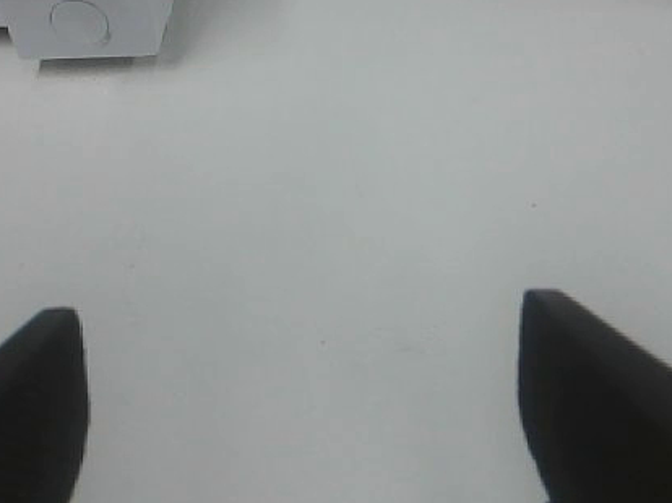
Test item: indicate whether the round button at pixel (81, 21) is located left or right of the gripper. left
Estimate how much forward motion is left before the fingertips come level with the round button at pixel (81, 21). 386 mm
